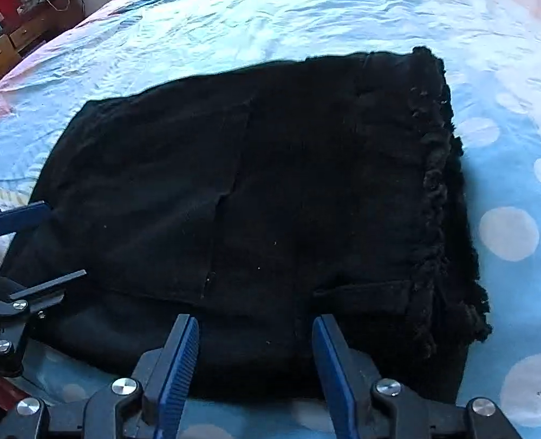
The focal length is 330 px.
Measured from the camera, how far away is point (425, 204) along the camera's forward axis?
121 mm

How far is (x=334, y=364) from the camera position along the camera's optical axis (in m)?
0.086

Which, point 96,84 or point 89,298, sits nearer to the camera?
point 89,298

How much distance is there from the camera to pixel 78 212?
187 mm

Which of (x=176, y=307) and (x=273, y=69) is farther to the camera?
(x=273, y=69)

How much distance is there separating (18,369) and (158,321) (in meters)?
0.073

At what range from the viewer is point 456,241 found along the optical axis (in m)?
0.121

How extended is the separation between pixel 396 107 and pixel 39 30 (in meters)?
2.535

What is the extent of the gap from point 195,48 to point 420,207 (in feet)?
1.235

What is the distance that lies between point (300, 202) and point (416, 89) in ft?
0.253

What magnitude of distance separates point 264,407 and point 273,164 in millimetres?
112

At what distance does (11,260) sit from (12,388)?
0.097 metres

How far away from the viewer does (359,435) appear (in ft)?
0.201

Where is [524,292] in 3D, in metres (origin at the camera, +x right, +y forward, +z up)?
(0.107, 0.106, -0.028)

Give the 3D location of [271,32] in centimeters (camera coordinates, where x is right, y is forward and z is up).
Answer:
(0.4, 35.8, 22.8)

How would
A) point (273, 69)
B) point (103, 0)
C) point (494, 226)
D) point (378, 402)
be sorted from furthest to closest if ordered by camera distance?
point (103, 0) → point (273, 69) → point (494, 226) → point (378, 402)

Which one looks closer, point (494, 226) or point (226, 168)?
point (494, 226)

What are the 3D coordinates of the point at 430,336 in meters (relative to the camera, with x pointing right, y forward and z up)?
(0.054, 0.097, -0.038)

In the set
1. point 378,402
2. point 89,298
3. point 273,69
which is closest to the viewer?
point 378,402

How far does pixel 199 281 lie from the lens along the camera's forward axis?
14.4 cm

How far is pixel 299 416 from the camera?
11.4 cm

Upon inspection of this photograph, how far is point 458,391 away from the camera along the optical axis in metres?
0.096

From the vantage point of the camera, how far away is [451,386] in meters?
0.095
